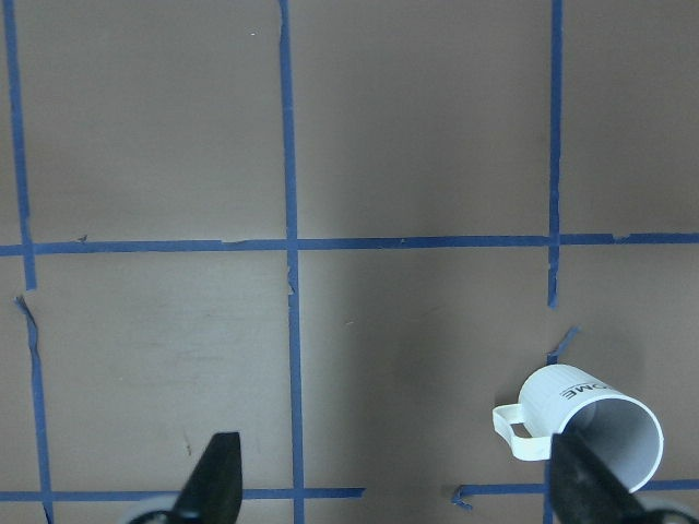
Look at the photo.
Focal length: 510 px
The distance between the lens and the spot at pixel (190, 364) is 46.9 cm.
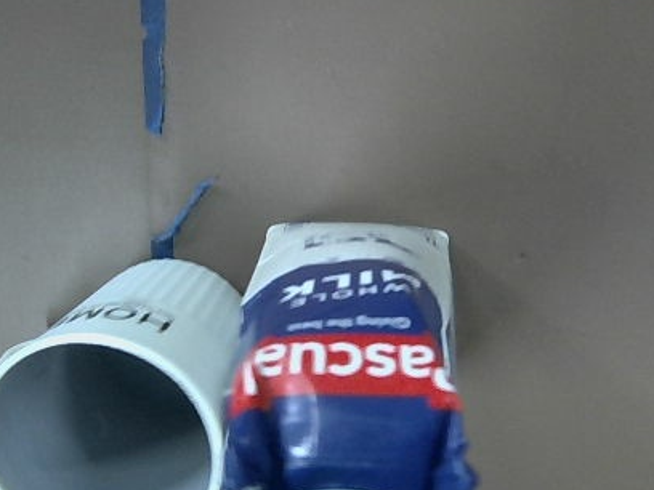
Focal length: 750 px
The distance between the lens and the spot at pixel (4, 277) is 32.6 cm.
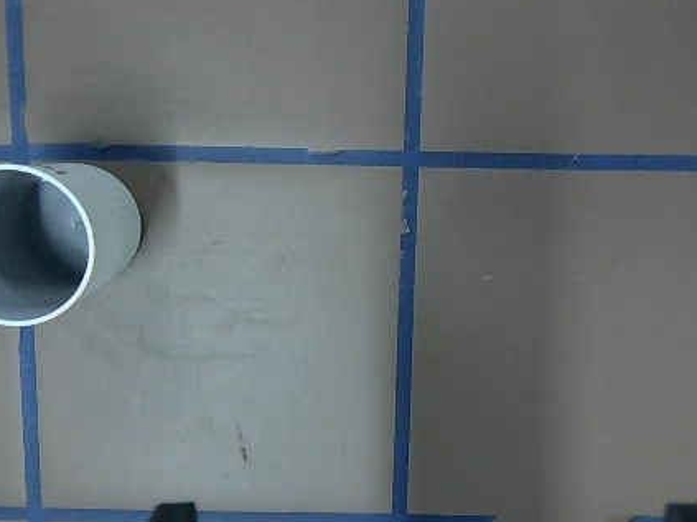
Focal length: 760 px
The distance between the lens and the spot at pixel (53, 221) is 47.9 cm.
